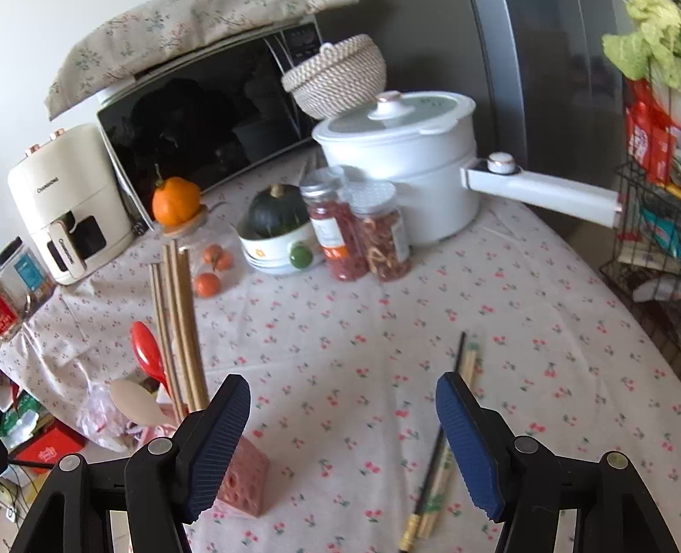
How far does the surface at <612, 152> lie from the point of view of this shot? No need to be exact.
35 in
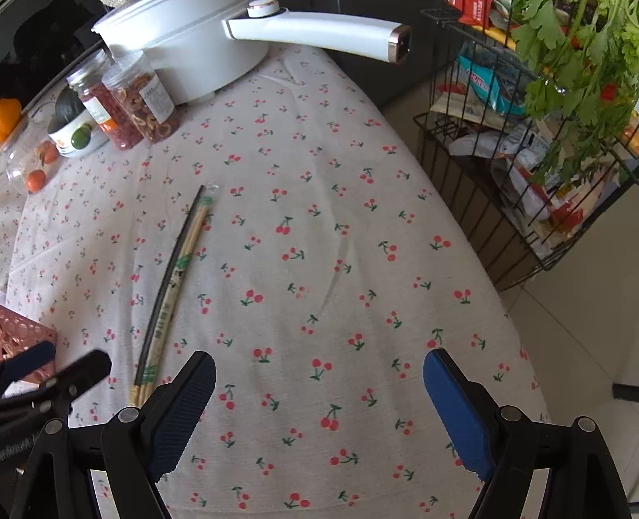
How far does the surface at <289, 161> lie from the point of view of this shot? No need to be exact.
11 in
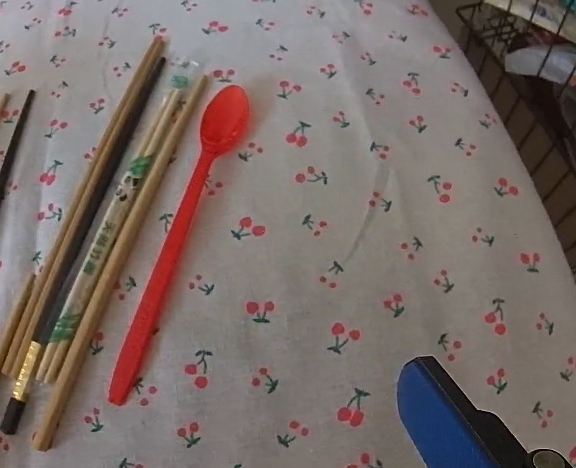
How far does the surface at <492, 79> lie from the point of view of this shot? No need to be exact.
18 in
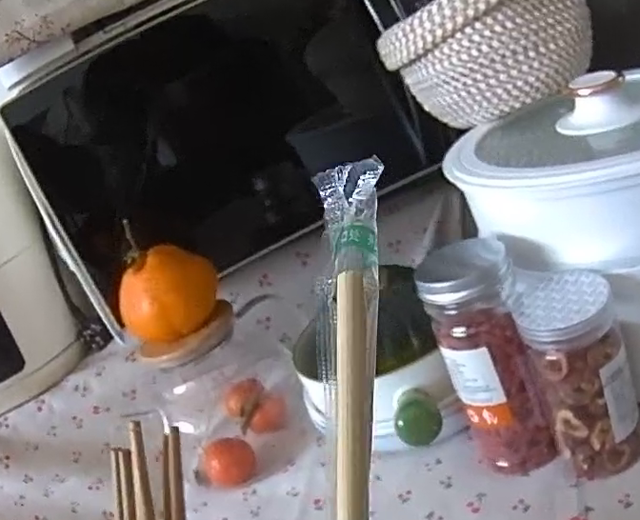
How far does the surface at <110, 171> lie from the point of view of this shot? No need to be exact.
24 in
